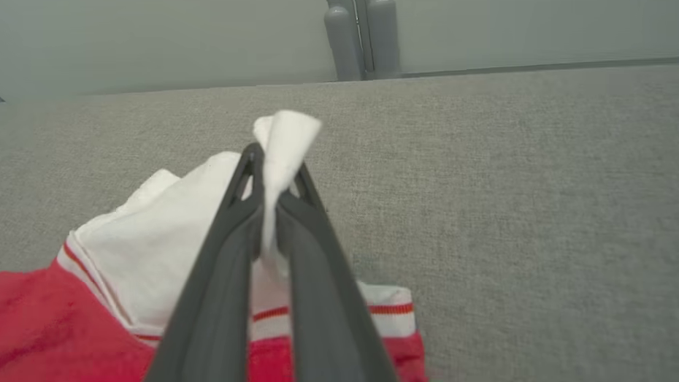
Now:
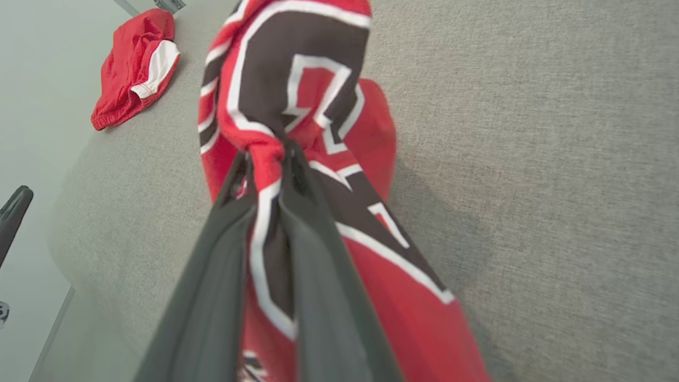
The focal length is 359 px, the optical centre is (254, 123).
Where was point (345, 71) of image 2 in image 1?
moved
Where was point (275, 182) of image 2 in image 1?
moved
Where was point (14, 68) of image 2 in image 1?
out of view
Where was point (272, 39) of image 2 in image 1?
moved
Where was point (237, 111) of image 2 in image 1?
moved
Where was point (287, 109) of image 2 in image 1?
moved
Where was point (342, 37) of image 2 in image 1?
moved
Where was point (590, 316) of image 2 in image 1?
out of view
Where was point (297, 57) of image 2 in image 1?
moved
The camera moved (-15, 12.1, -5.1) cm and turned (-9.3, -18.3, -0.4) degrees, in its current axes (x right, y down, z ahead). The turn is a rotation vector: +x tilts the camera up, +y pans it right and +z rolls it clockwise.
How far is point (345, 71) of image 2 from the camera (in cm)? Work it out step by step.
In image 1: it moved, so can't triangulate
Depth ≈ 9.1 cm
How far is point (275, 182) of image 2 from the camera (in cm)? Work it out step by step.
In image 1: it moved, so can't triangulate
Depth ≈ 8.0 cm
